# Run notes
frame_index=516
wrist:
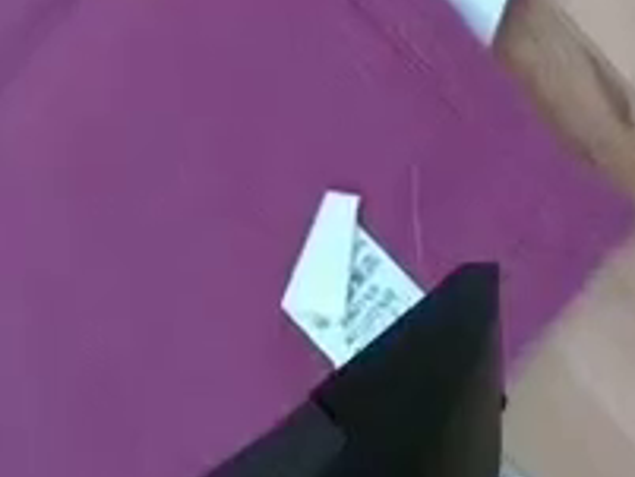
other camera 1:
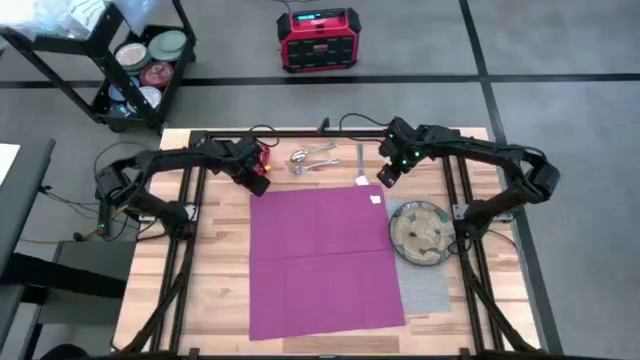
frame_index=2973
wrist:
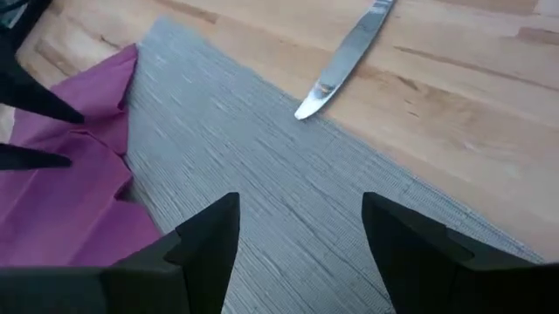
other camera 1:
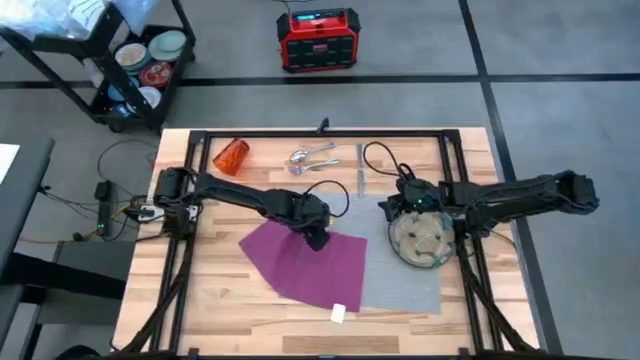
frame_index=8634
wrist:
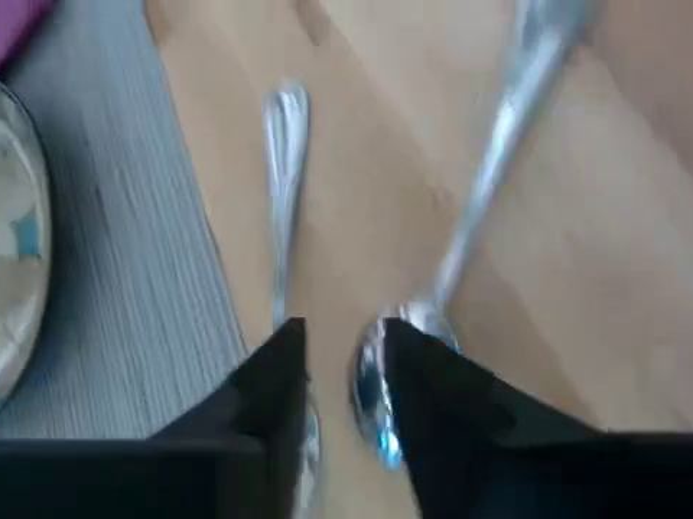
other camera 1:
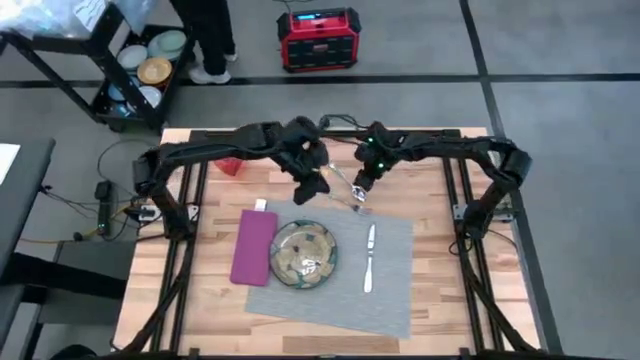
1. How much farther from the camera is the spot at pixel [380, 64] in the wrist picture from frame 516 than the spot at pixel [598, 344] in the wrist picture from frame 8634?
5.2 cm
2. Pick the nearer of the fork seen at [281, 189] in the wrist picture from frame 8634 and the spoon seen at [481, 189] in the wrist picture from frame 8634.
The spoon
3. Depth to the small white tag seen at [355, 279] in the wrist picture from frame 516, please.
20.8 cm
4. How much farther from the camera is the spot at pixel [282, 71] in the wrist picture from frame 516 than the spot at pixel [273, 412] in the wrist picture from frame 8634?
14.5 cm
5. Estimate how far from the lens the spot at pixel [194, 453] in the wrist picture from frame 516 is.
22.7 cm
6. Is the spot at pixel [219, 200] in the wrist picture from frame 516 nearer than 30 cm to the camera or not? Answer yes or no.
Yes
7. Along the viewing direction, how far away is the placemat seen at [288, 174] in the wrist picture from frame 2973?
19.5 cm
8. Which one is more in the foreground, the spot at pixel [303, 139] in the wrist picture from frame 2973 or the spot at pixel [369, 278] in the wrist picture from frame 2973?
The spot at pixel [369, 278] in the wrist picture from frame 2973
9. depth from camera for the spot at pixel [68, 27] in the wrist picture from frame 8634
27.1 cm
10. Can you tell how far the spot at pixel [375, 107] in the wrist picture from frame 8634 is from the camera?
18.5 cm
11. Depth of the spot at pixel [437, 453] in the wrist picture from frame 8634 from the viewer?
7.6 cm
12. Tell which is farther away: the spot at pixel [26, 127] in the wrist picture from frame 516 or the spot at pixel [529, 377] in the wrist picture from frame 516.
The spot at pixel [26, 127] in the wrist picture from frame 516
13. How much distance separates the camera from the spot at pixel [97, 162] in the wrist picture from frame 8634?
24.7 cm
